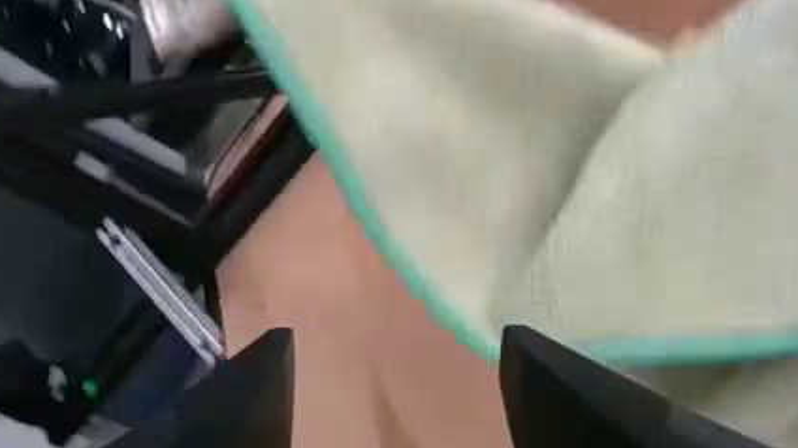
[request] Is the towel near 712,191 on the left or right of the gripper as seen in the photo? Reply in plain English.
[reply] Easy: right.
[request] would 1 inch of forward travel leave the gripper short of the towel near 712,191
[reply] yes
